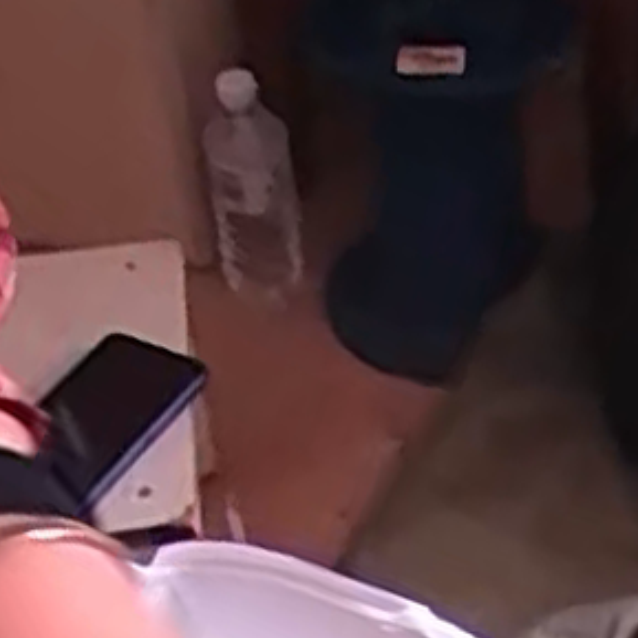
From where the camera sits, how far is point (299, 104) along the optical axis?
44.59 inches

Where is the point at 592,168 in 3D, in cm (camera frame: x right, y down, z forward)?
(20.3, -11.1, 105.6)

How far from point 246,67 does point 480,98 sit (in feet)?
0.644

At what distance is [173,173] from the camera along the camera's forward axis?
1153mm

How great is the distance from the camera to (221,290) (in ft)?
4.031

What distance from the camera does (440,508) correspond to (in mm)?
1106

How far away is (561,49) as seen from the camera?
104.6 centimetres

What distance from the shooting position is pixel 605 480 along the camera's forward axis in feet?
3.432

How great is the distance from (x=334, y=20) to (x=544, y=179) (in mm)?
201

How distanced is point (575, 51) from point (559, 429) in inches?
10.94

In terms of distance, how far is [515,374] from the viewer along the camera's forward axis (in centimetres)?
111.0

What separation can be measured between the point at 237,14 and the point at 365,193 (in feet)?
0.555

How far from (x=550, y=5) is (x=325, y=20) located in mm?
175

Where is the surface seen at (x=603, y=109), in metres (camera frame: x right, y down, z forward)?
(0.206, -0.152, 1.034)

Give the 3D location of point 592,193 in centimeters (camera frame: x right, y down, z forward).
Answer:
(20.3, -9.3, 105.9)

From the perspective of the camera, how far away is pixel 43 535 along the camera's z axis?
0.279 meters

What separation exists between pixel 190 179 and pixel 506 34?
0.920 ft

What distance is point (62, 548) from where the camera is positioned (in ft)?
0.921
